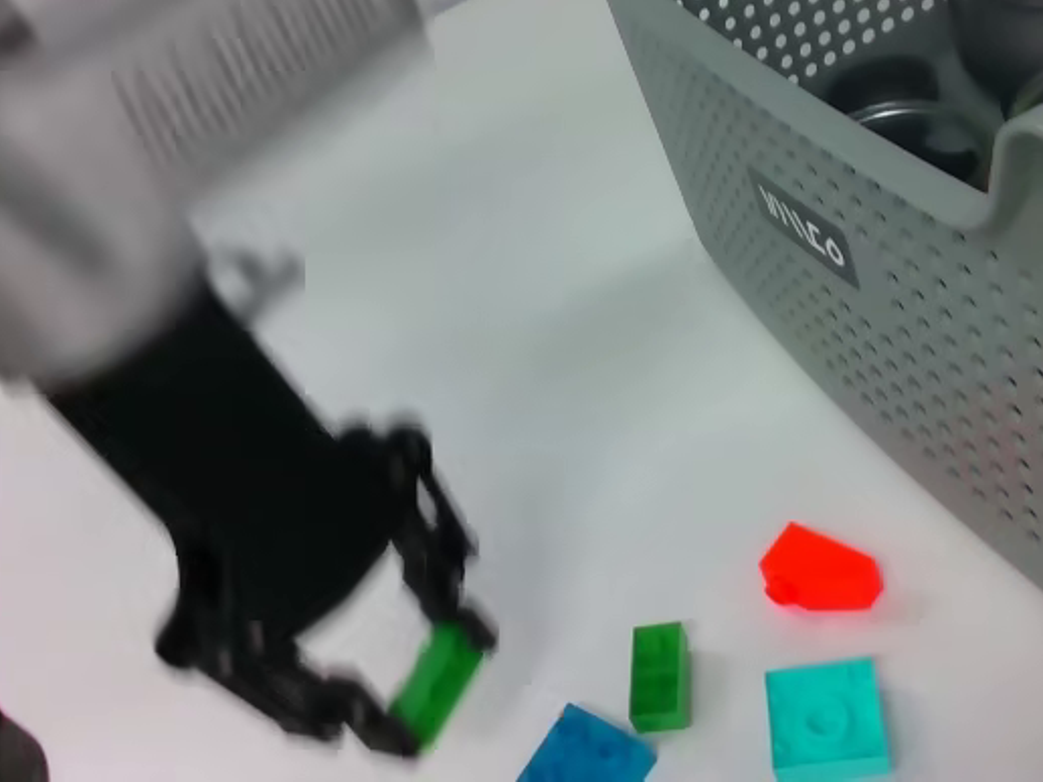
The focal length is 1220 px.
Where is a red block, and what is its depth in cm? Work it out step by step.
Position in the image: (813, 570)
Opposite edges: (766, 554), (874, 601)
Apparent size = sqrt((874 - 766)**2 + (601 - 554)**2) = 118 px
Physical size ~ 3.5 cm
Distance from the camera = focal length * physical size / apparent size = 1220 * 3.5 / 118 = 36.2 cm
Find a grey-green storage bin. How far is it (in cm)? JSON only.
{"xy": [1011, 332], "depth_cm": 28.1}
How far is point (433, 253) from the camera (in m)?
0.600
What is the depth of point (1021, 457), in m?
0.315
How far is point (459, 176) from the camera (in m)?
0.644
